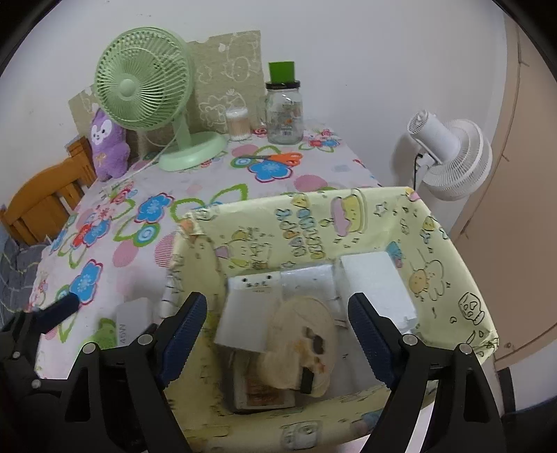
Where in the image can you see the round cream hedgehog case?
(303, 345)

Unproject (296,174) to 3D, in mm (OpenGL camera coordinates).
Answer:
(33, 108, -351)

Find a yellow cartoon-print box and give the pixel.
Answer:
(313, 223)

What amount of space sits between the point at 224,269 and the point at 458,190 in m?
0.610

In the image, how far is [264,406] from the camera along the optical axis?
0.387 feet

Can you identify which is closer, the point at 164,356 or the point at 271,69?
the point at 164,356

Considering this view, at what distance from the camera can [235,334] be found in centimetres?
14.0

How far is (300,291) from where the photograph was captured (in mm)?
202

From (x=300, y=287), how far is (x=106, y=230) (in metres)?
0.355

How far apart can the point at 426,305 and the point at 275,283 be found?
0.133 m

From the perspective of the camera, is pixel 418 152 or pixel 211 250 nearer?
pixel 211 250

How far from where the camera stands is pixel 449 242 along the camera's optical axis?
11.8cm

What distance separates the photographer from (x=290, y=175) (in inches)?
13.79

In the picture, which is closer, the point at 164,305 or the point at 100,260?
the point at 164,305

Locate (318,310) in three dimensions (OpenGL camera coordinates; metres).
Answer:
(0.031, -0.053, -0.151)

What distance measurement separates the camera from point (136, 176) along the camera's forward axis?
16.44 inches

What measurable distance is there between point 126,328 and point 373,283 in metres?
0.237

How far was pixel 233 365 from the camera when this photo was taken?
14.1cm

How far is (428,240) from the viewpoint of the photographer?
0.451ft
